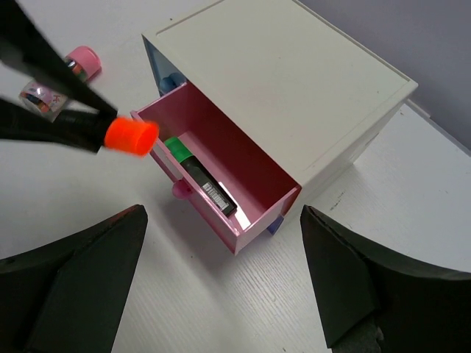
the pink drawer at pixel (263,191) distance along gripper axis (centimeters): 10
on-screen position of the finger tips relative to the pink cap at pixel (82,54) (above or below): below
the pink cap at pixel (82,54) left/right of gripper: left
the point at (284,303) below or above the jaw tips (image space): below
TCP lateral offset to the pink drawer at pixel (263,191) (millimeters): right 35
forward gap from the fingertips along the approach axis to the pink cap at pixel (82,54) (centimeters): 35
